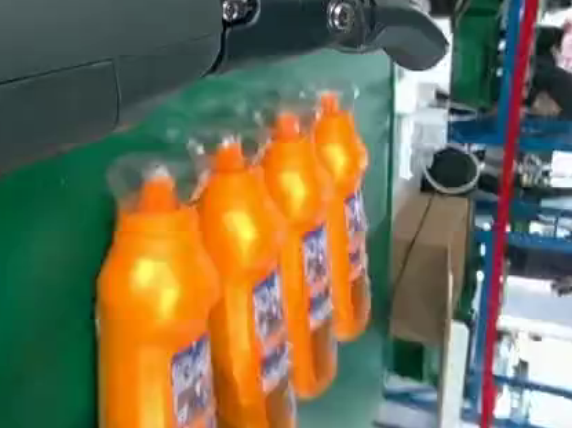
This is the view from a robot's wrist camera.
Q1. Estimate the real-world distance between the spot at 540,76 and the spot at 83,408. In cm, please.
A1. 297.3

